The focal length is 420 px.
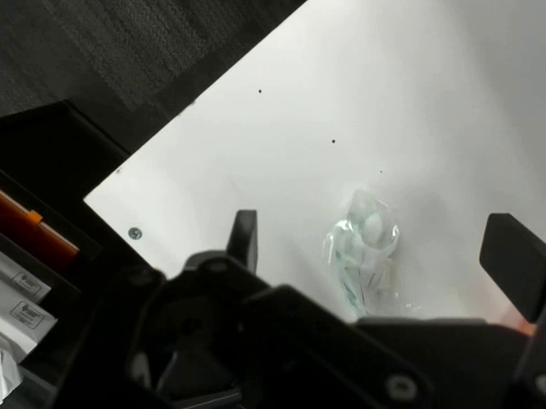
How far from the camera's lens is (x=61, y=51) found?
96.8cm

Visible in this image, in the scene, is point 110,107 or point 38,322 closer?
point 38,322

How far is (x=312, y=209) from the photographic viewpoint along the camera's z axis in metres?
0.23

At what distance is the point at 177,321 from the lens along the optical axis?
0.366 feet

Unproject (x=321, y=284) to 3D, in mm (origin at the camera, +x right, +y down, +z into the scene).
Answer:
(29, 48, 246)

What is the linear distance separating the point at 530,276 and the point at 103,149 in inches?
39.49

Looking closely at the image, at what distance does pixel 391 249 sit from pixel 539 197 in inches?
3.25

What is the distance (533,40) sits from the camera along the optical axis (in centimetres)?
19.1

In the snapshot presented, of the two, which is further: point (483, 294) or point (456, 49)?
point (483, 294)

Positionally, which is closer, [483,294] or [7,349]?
[483,294]

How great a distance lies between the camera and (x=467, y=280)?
0.24 meters

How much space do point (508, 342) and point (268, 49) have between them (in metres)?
0.16

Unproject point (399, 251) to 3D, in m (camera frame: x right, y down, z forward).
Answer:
(0.072, 0.027, 0.235)

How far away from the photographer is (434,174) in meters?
0.22

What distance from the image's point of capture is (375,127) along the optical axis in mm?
210

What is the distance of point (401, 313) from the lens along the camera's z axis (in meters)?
0.25

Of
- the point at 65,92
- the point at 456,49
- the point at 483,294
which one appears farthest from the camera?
the point at 65,92

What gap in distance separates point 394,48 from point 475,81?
0.141 ft

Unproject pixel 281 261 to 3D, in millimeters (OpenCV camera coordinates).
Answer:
(5, 33, 241)

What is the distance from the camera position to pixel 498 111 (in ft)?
0.67

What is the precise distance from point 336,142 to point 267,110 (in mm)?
39

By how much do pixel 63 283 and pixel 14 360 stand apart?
5.12 inches

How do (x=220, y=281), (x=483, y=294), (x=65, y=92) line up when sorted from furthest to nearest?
1. (x=65, y=92)
2. (x=483, y=294)
3. (x=220, y=281)
